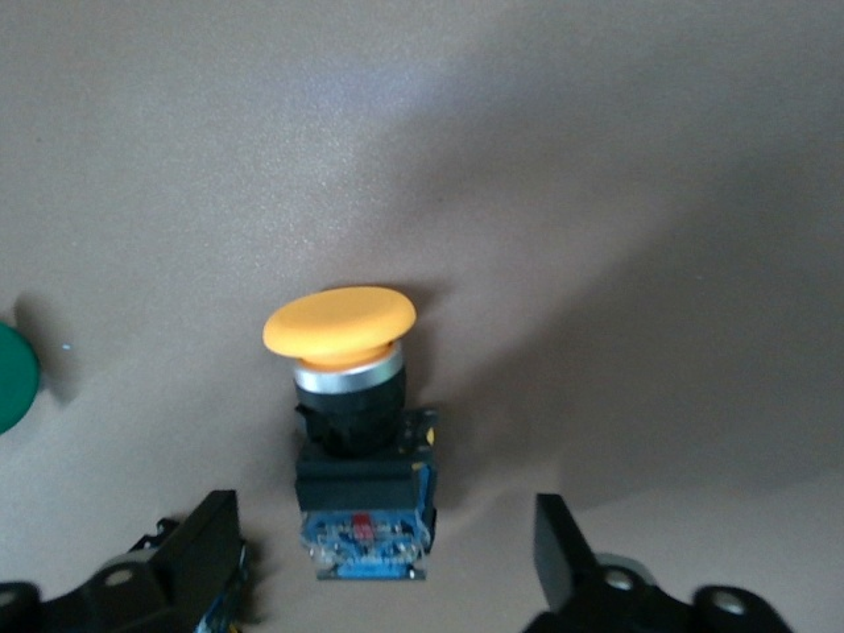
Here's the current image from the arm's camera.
Input: The yellow button at pixel (347, 422): offset from the fingertips, in the hand frame?
A. left by 9 millimetres, up by 37 millimetres and back by 31 millimetres B. left by 9 millimetres, down by 37 millimetres and back by 31 millimetres
Output: A
